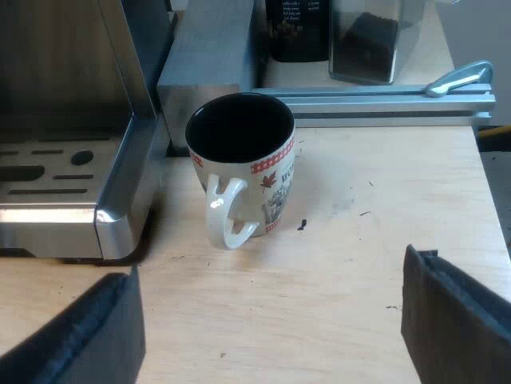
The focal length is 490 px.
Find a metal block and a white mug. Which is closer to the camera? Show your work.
Metal block: at (204, 56), depth ≈ 47.6 cm
White mug: at (242, 168), depth ≈ 33.9 cm
Comparison: 33.9 < 47.6
Answer: white mug
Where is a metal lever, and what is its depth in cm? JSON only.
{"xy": [459, 78], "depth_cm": 48.2}
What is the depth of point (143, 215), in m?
0.413
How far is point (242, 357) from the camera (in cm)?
34.7
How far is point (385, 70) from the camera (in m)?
0.536
